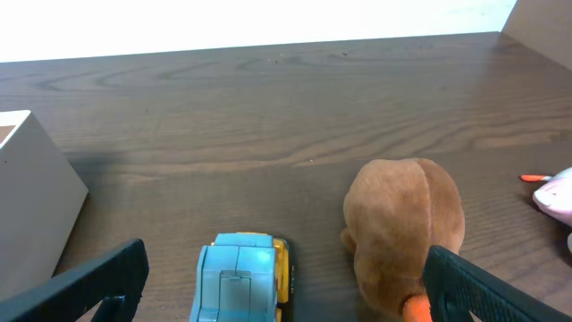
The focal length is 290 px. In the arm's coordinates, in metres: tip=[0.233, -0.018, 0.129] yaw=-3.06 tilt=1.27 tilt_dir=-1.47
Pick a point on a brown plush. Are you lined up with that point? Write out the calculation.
Brown plush: at (404, 216)
Going straight down, the gripper lands: below the picture
Offset right in the picture ≈ 0.073 m
Offset up in the picture ≈ 0.066 m
Picture right, in the arm's axes = (cos(yaw), sin(yaw)) = (cos(-3.06), sin(-3.06)) = (-0.997, -0.082)
Picture up, in the arm's axes = (-sin(yaw), cos(yaw)) = (0.082, -0.997)
Move = offset right × picture right + offset up × picture up = 0.073 × (-0.997, -0.082) + 0.066 × (0.082, -0.997) = (-0.067, -0.072) m
Goal = tip + move = (0.233, -0.018) + (-0.067, -0.072) = (0.166, -0.090) m
Length of the move = √((-0.067)² + (-0.072)²) = 0.098 m
Lined up (within 0.02 m)? 0.098 ≥ 0.02, so no
